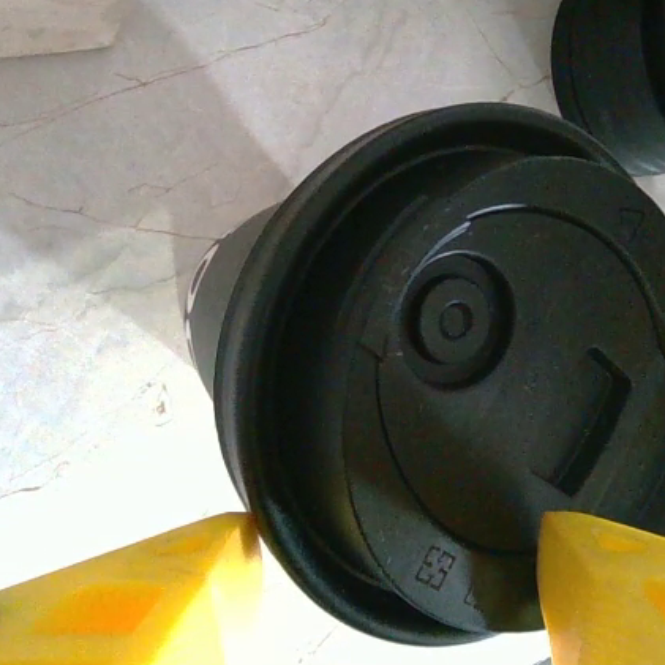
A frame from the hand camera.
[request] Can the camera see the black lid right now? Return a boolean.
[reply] true
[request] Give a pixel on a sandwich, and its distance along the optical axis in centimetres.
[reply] I don't see the sandwich anywhere in the frame.
